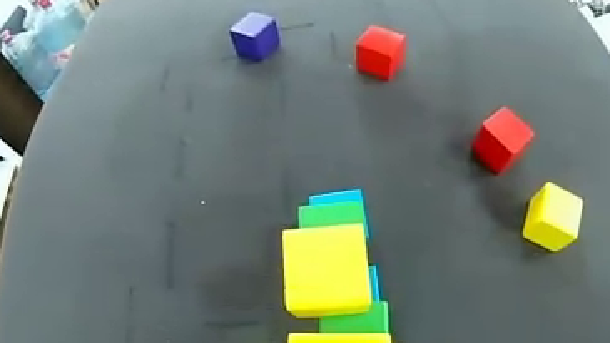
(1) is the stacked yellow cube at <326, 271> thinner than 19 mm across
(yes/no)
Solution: no
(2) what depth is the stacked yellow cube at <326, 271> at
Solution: Estimated at 0.128 m.
